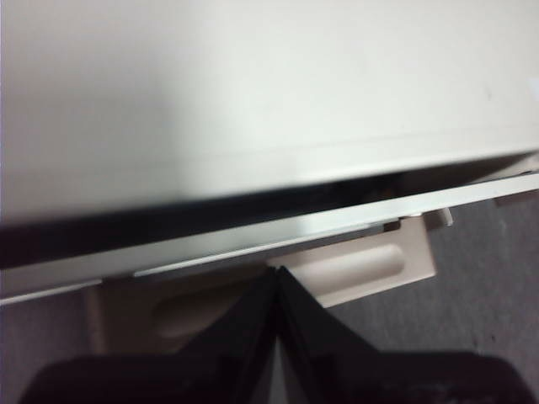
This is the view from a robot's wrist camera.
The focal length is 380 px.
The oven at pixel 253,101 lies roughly 64mm from the fingertips.
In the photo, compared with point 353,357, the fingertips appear higher.
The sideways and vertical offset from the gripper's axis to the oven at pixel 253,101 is 9mm to the left and 58mm up.
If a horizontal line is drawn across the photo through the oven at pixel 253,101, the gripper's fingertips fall below it.
